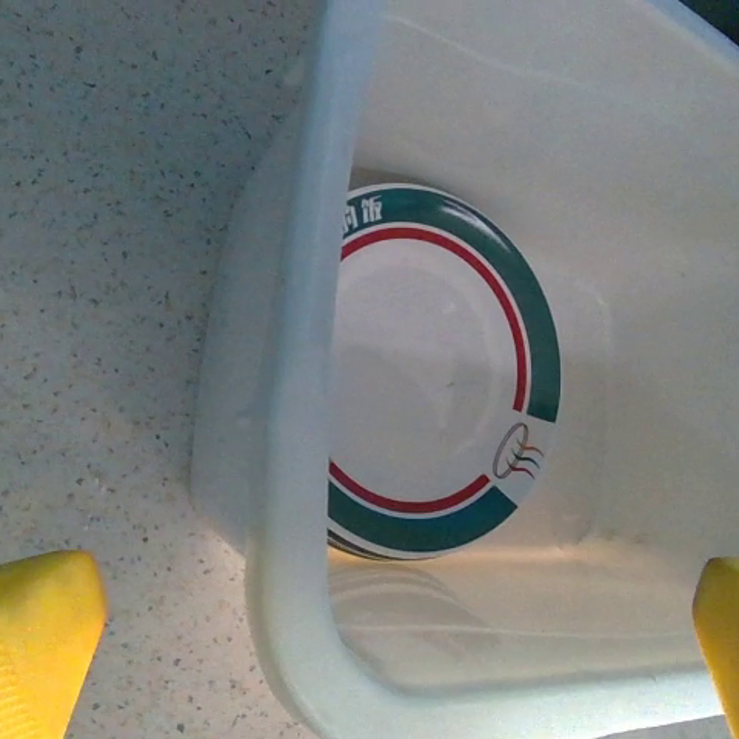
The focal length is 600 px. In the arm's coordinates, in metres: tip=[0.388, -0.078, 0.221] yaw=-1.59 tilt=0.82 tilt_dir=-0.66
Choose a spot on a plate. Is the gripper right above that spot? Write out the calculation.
Plate: at (444, 330)
Where the gripper would land: (316, 561)
Gap right in the image ≈ 0.136 m
Gap up in the image ≈ 0.089 m
Image right, in the arm's axes = (cos(yaw), sin(yaw)) = (cos(-1.59), sin(-1.59)) = (-0.019, -1.000)
Image up, in the arm's axes = (-sin(yaw), cos(yaw)) = (1.000, -0.019)
Move = gap right × image right + gap up × image up = 0.136 × (-0.019, -1.000) + 0.089 × (1.000, -0.019) = (0.086, -0.138) m
New position = tip + move = (0.388, -0.078) + (0.086, -0.138) = (0.474, -0.216) m
Length of the move = √(0.086² + (-0.138)²) = 0.163 m
Lined up (within 0.02 m)? 0.163 ≥ 0.02, so no
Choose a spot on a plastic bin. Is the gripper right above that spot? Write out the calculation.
Plastic bin: at (690, 211)
Where the gripper would land: (316, 561)
Gap right in the image ≈ 0.246 m
Gap up in the image ≈ 0.153 m
Image right, in the arm's axes = (cos(yaw), sin(yaw)) = (cos(-1.59), sin(-1.59)) = (-0.019, -1.000)
Image up, in the arm's axes = (-sin(yaw), cos(yaw)) = (1.000, -0.019)
Move = gap right × image right + gap up × image up = 0.246 × (-0.019, -1.000) + 0.153 × (1.000, -0.019) = (0.148, -0.249) m
New position = tip + move = (0.388, -0.078) + (0.148, -0.249) = (0.536, -0.327) m
Length of the move = √(0.148² + (-0.249)²) = 0.290 m
Lined up (within 0.02 m)? 0.290 ≥ 0.02, so no
